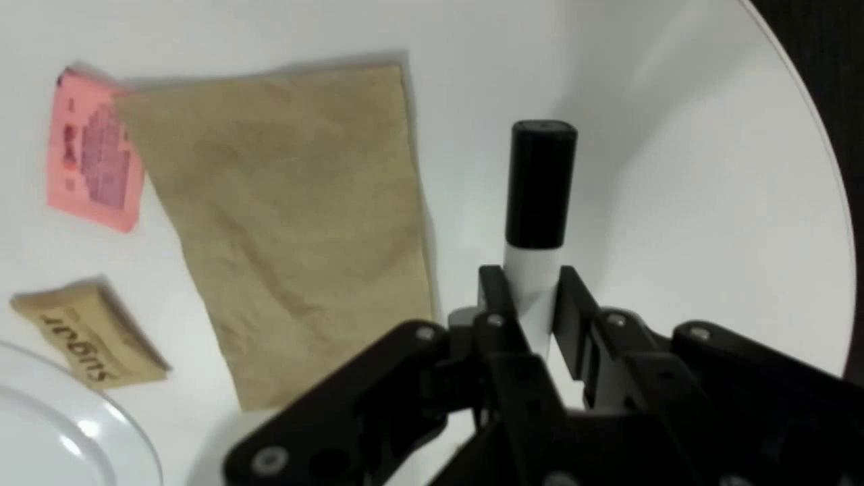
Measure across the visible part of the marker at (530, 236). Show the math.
Physical size ≈ 1.8 cm
Edge pixels: (505, 233), (563, 240)
Apparent size = √((563 - 505)² + (240 - 233)²) = 58 px
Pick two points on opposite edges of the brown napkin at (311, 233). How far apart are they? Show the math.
Physical size ≈ 10.3 cm
Edge pixels: (184, 253), (421, 216)
Apparent size = √((421 - 184)² + (253 - 216)²) = 240 px
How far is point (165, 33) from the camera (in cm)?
17.0
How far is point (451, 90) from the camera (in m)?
0.179
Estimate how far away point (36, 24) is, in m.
0.169
